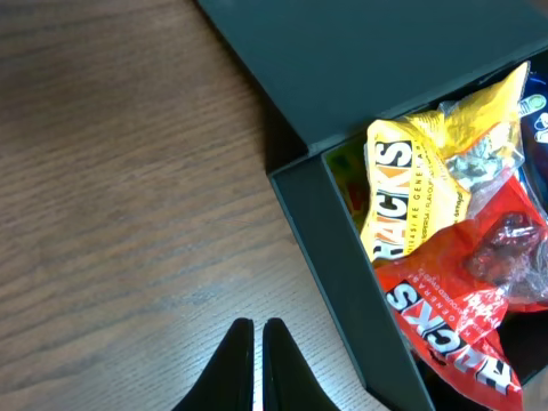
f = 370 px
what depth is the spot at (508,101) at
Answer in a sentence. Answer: In camera coordinates, the spot at (508,101) has a depth of 9.1 inches.
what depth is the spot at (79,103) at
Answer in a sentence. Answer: In camera coordinates, the spot at (79,103) has a depth of 9.0 inches.
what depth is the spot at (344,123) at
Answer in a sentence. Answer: In camera coordinates, the spot at (344,123) has a depth of 7.7 inches.
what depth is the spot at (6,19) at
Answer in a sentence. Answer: In camera coordinates, the spot at (6,19) has a depth of 8.6 inches.
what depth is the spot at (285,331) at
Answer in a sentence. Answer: In camera coordinates, the spot at (285,331) has a depth of 3.3 inches.
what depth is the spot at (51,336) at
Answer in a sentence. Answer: In camera coordinates, the spot at (51,336) has a depth of 8.6 inches.
